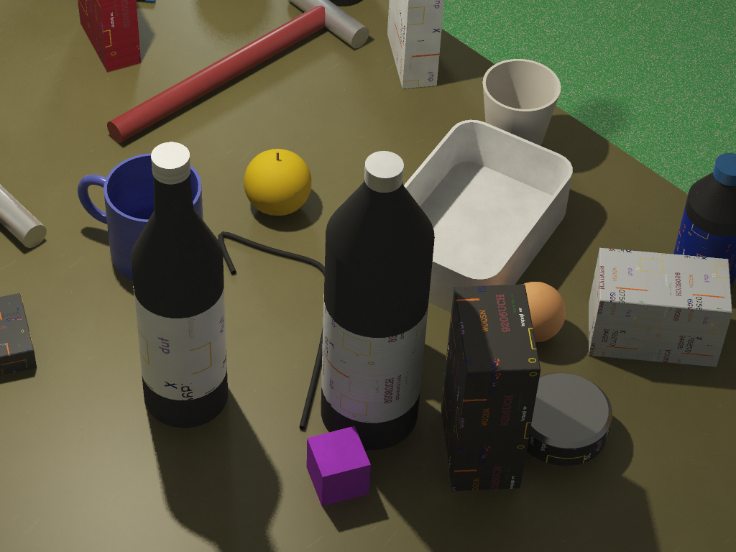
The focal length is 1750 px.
The bottle at [180, 301] and the spot at pixel [688, 479] are 48 centimeters apart.
The spot at pixel [554, 208] and the spot at pixel [451, 335] are 27 centimeters apart.
The hammer at [241, 64] and the spot at pixel [512, 105] are 29 centimeters apart.
The spot at pixel [401, 376] and the spot at pixel [446, 175] are 36 centimeters apart.
The hammer at [241, 64] appears at a camera distance of 186 centimeters.
